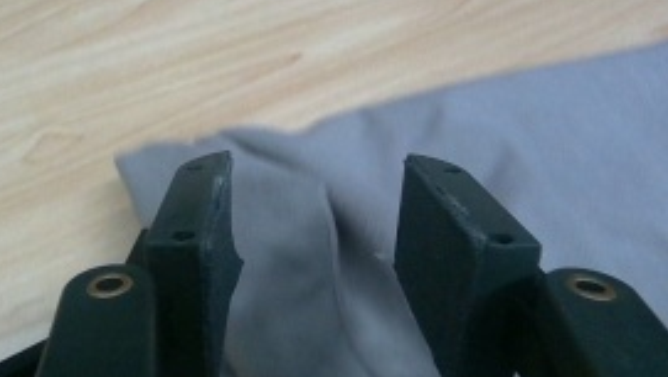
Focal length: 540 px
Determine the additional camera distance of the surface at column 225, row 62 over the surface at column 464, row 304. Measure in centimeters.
12.9
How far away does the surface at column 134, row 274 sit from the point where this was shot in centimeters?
7.1
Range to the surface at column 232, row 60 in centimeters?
21.2
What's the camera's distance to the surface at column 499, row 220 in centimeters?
8.4
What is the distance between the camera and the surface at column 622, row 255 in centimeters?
18.3
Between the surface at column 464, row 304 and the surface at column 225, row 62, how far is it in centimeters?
15.8
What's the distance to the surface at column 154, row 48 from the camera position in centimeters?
21.0
